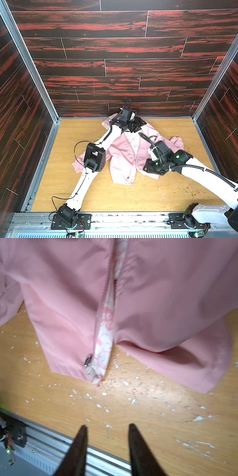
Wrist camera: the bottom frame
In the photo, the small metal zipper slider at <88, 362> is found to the left of the gripper.
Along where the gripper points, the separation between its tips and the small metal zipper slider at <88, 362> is 5.9 in.
